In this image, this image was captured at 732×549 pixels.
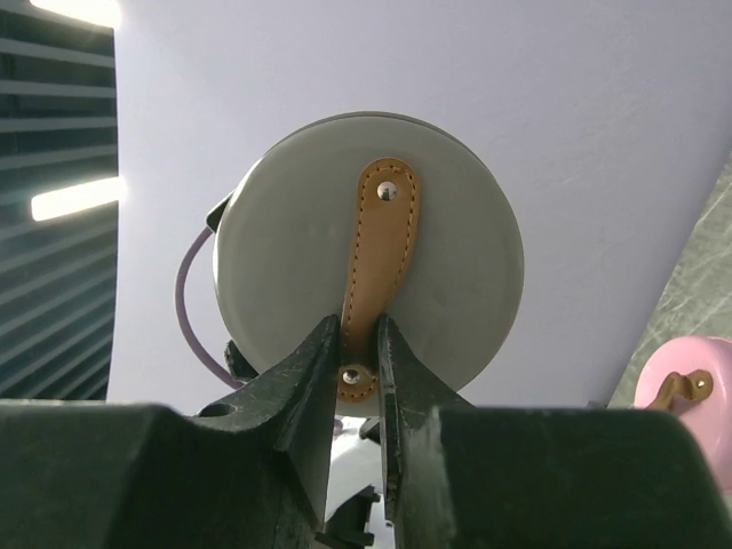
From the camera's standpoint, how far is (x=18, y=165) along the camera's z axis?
205.5 cm

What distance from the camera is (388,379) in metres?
0.095

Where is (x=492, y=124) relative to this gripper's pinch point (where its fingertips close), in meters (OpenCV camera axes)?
(0.171, -0.227, 0.482)

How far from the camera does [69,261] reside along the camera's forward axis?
247.0 centimetres

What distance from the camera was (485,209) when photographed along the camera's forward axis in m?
0.137

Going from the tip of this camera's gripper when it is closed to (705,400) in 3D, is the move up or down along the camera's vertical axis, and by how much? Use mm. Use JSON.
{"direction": "down", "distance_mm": 67}

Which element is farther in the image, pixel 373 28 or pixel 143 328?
pixel 143 328

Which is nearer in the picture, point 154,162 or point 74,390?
point 154,162

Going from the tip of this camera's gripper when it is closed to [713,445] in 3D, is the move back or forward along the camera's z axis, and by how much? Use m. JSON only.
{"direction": "forward", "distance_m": 0.135}

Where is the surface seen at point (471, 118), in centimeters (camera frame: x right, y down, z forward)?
(13.7, -21.7, 63.2)

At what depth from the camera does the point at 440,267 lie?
0.141 m

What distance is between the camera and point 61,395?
258.7 cm

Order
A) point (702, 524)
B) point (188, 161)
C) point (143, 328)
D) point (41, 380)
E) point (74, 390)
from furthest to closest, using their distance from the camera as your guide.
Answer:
point (74, 390), point (41, 380), point (143, 328), point (188, 161), point (702, 524)

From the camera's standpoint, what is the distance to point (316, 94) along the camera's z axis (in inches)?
25.53

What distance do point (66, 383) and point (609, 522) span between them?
3226mm

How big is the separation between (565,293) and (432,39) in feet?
1.380

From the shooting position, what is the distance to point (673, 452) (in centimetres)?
3.2

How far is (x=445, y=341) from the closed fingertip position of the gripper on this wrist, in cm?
3.0

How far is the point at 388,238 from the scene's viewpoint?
13.3cm

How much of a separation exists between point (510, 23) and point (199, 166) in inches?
19.60

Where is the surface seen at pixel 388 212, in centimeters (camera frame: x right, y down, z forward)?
(0.4, -1.7, 13.1)

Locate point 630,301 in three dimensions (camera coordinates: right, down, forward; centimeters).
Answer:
(39.4, 4.5, 68.6)

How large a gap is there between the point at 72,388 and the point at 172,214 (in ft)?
8.337

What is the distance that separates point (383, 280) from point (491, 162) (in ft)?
1.844

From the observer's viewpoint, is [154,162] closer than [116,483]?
No

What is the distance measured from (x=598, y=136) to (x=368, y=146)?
59.7 cm

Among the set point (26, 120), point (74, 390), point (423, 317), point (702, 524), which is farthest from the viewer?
point (74, 390)
